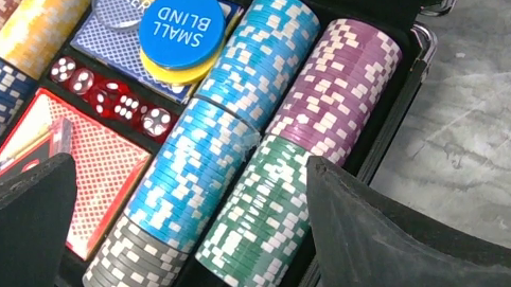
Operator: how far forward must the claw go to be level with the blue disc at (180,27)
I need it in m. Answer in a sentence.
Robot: The blue disc at (180,27) lies ahead of the gripper tips, along the gripper axis, by 0.117 m.
